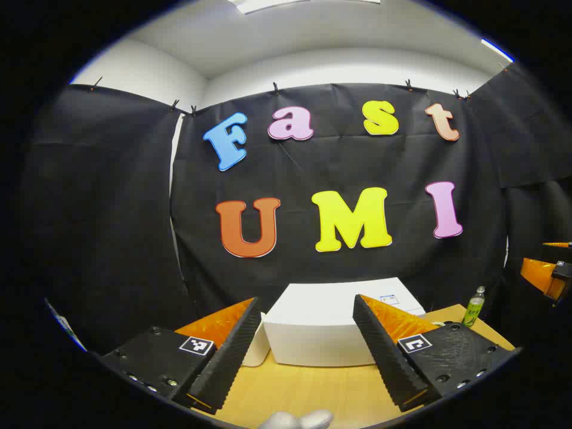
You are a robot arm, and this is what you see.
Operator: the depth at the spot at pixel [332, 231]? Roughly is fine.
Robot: About 0.75m.
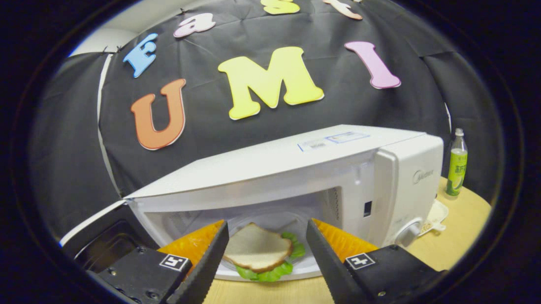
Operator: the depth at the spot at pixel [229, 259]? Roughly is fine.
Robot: About 0.22m.
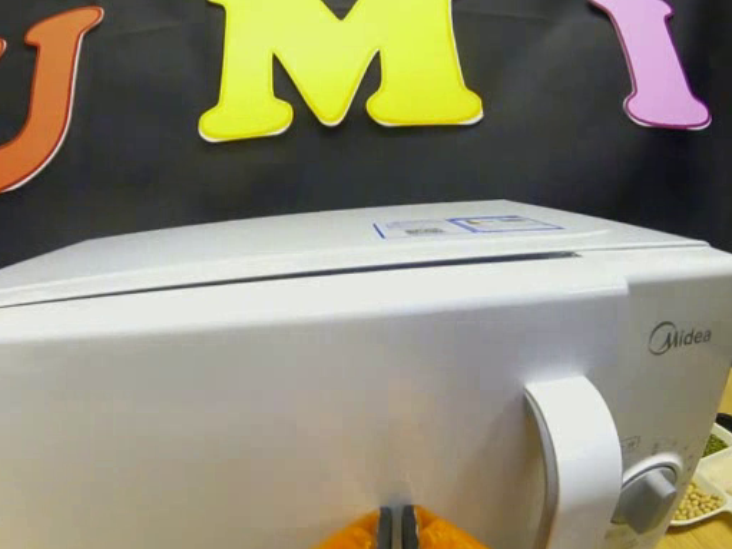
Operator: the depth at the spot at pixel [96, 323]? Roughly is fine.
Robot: About 0.11m.
